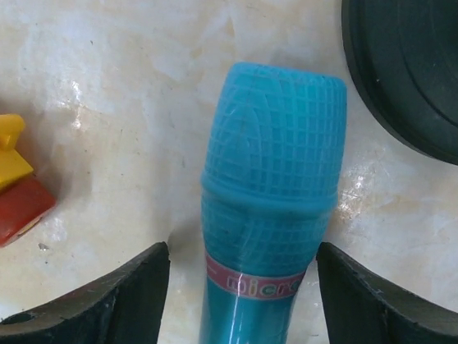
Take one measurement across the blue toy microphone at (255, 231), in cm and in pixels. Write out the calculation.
True span ≈ 3.7 cm
Endpoints: (202, 225), (320, 240)
Apparent span = sqrt((320 - 202)^2 + (240 - 225)^2) = 119 px
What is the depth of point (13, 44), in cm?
12.9
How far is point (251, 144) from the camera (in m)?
0.098
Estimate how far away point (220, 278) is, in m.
0.116
